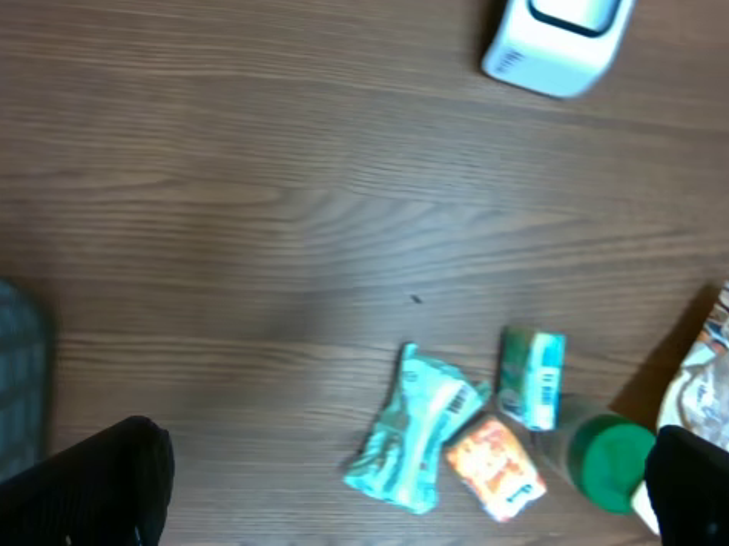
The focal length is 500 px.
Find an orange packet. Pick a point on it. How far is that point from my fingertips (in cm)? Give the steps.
Where the fingertips would meet: pixel (399, 447), depth ≈ 9.5 cm
Orange packet: pixel (488, 459), depth ≈ 40.1 cm
Forward = object depth - fingertip depth = 40.1 - 9.5 = 30.6 cm
Right of the fingertips ≈ 6.9 cm
Down from the fingertips ≈ 11.8 cm
Distance = √(forward² + right² + down²) = √(30.6² + 6.9² + 11.8²) = 33.5 cm
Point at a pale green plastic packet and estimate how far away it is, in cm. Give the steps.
Location: (438, 399)
Edges: (383, 499), (449, 365)
Size in pixels = √((449 - 383)² + (499 - 365)²) = 149 px
True size ≈ 11.3 cm
Depth = focal length × true size / size in pixels = 500 × 11.3 / 149 = 37.9 cm
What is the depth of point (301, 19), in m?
0.403
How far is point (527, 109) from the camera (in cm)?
43.4
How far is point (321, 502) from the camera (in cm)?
40.6
